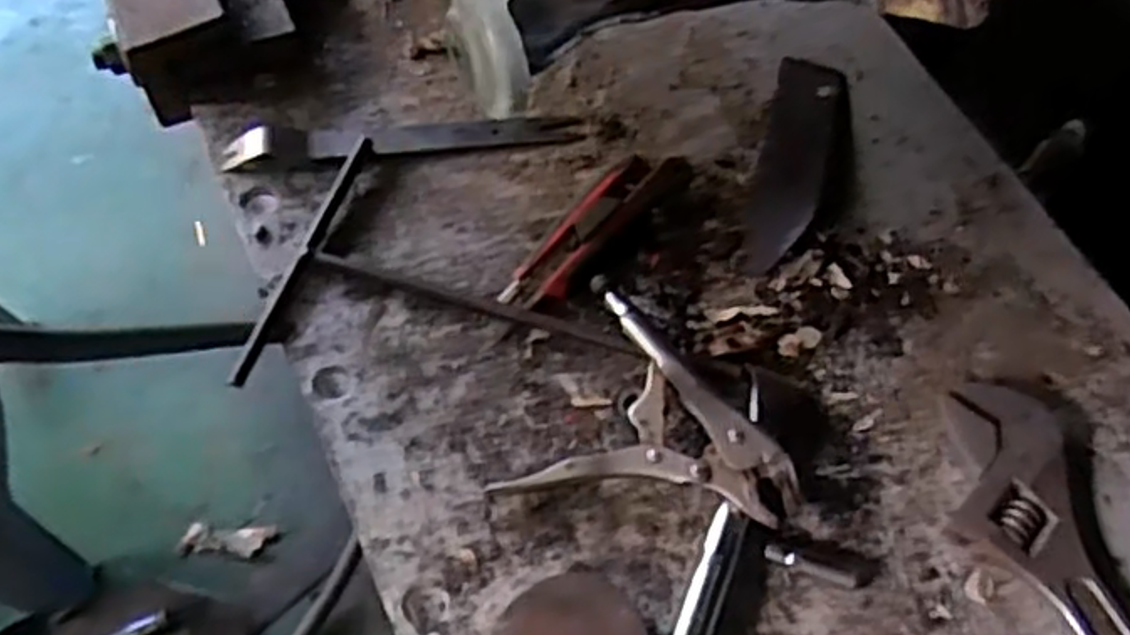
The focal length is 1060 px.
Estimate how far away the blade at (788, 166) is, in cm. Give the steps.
Opposite edges: (813, 62), (759, 277)
Actual span across the view ≈ 15.3 cm
Span in pixels = √((813 − 759)² + (277 − 62)²) = 222 px
Depth = focal length × actual span ÷ span in pixels = 1060 × 15.3 ÷ 222 = 73.1 cm
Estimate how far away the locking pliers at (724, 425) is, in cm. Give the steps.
Opposite edges: (486, 487), (801, 497)
Actual span across the view ≈ 17.7 cm
Span in pixels = √((801 − 486)² + (497 − 487)²) = 315 px
Depth = focal length × actual span ÷ span in pixels = 1060 × 17.7 ÷ 315 = 59.6 cm
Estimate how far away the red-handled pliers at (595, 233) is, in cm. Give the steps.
Opposite edges: (513, 304), (671, 156)
Actual span across the view ≈ 13.8 cm
Span in pixels = √((671 − 513)² + (304 − 156)²) = 216 px
Depth = focal length × actual span ÷ span in pixels = 1060 × 13.8 ÷ 216 = 67.7 cm
